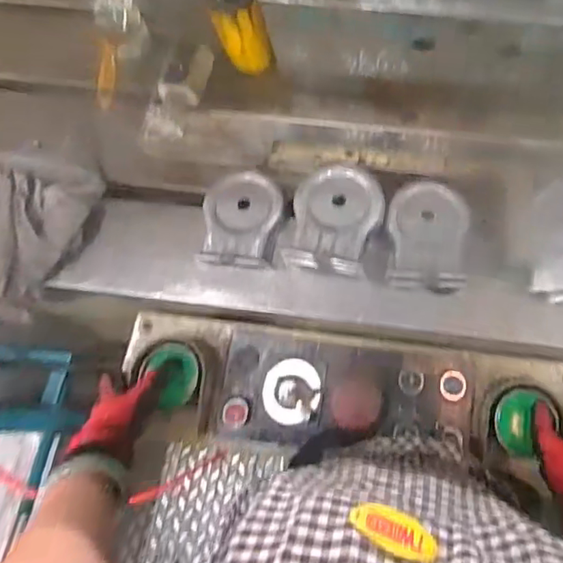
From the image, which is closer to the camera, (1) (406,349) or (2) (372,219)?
(2) (372,219)

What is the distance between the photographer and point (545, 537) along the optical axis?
0.311m

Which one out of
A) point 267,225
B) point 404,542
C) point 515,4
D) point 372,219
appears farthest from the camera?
point 267,225

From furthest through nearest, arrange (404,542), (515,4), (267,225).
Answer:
1. (267,225)
2. (515,4)
3. (404,542)

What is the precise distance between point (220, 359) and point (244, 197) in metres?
0.201

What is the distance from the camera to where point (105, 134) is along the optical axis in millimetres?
688

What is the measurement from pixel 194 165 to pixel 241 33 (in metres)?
0.214

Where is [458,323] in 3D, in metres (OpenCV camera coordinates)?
(0.216, 0.048, 0.638)

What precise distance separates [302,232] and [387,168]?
0.435ft

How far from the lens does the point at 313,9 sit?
44.3 cm

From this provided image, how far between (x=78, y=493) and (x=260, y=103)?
0.386m

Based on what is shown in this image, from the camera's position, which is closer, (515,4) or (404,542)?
(404,542)

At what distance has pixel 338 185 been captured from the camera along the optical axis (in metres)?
0.586

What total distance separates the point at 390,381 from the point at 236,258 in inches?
9.09

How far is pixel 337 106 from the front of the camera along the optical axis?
54.9 centimetres

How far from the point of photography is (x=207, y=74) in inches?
22.64

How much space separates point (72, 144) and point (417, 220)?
43.3 cm

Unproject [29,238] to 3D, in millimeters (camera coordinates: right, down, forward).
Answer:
(-282, -60, 673)

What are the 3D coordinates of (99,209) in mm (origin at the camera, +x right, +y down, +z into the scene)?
(-214, -97, 688)

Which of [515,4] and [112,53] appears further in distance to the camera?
[112,53]

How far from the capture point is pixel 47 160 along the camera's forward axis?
0.677 metres

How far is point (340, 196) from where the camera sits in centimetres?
58.7

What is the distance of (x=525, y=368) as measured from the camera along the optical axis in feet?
2.033
